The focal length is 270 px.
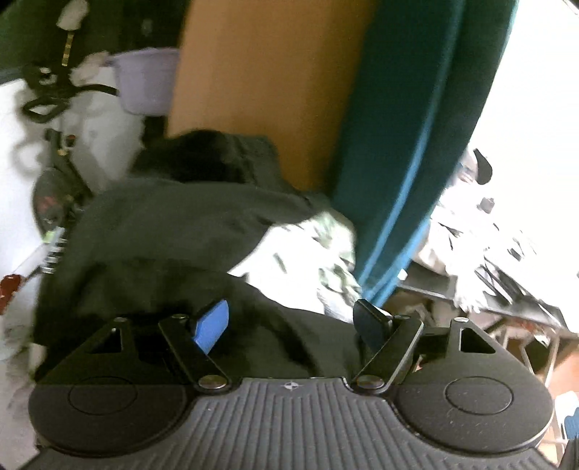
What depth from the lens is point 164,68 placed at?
0.442 metres

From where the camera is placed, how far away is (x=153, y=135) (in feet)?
1.919

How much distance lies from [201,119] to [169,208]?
0.616 feet

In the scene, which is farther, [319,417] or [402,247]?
[402,247]

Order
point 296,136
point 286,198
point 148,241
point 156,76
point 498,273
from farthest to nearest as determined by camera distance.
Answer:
point 498,273
point 156,76
point 296,136
point 286,198
point 148,241

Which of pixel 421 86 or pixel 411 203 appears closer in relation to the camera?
pixel 421 86

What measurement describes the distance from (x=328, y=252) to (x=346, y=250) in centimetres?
3.3

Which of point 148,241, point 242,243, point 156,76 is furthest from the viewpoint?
point 156,76

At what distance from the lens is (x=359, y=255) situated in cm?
35.3

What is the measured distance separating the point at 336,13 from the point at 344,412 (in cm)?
34.9

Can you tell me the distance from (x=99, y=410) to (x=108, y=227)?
0.637 ft

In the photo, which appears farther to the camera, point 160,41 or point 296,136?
point 160,41

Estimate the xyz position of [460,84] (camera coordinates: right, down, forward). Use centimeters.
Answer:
(16.1, -14.6, 18.7)

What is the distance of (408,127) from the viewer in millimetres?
234

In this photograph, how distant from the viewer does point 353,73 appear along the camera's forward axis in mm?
262

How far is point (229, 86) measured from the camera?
302mm

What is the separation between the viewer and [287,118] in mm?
313

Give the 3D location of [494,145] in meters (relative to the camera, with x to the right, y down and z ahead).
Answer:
(0.651, -0.298, 0.639)

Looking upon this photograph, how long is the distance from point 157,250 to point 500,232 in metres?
0.926

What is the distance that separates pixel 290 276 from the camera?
0.728 ft

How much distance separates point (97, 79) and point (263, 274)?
1169 mm

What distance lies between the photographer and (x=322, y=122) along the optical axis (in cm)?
30.5

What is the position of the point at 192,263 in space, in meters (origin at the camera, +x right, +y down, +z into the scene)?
(-0.066, 0.016, 0.175)
